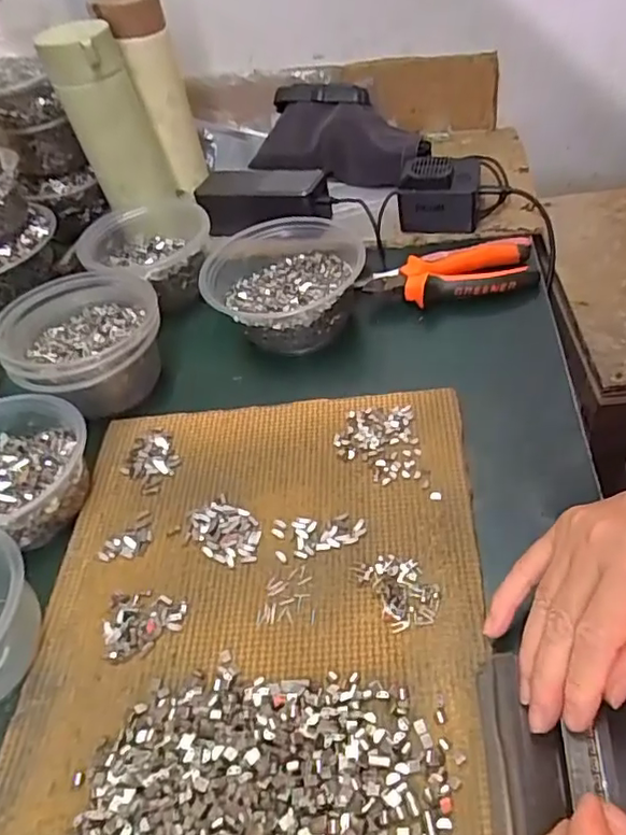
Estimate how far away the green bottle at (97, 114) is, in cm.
57.8
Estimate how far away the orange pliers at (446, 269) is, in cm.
56.8
